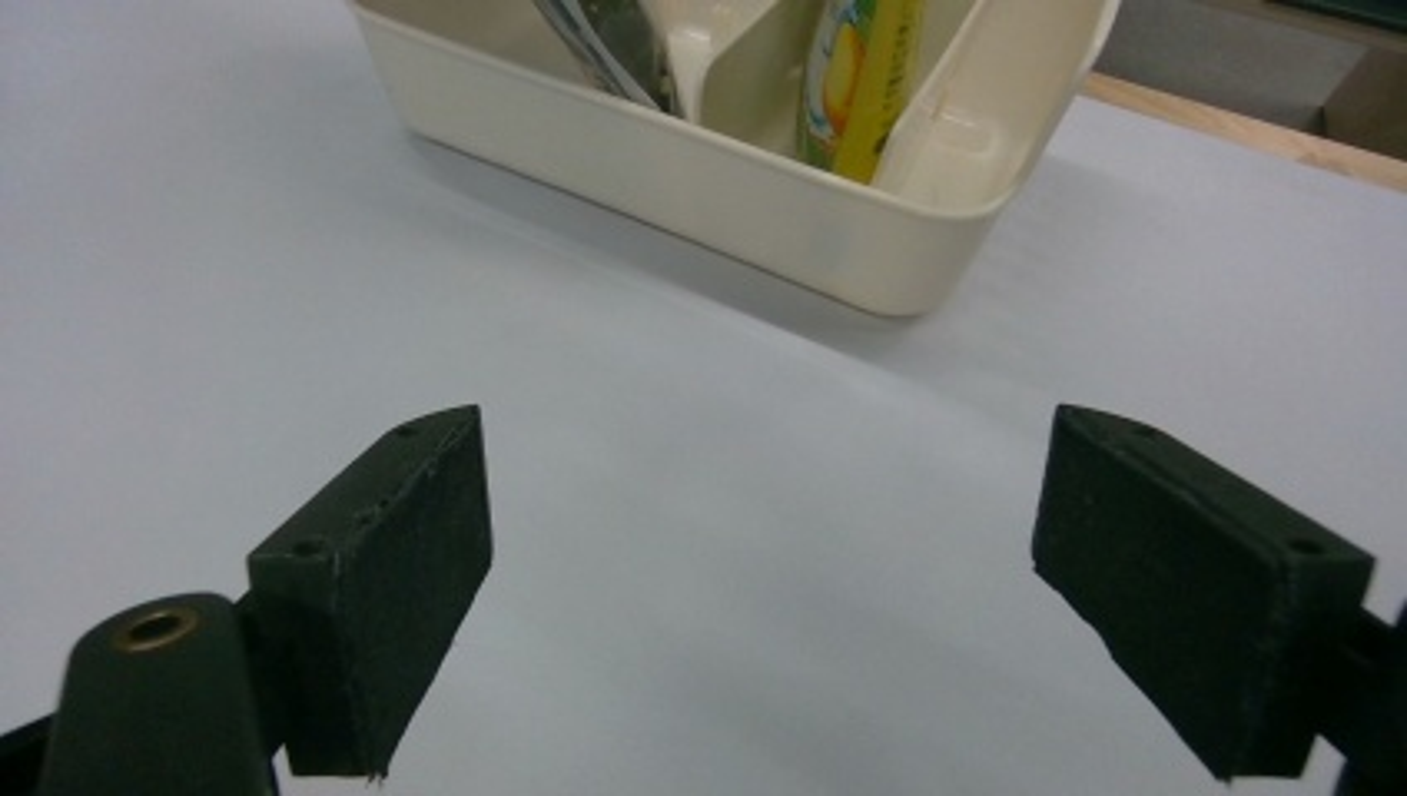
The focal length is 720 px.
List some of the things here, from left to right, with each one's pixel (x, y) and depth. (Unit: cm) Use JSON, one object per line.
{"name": "cream plastic bin", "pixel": [489, 81], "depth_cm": 21.9}
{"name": "yellow green package", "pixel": [857, 74], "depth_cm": 17.8}

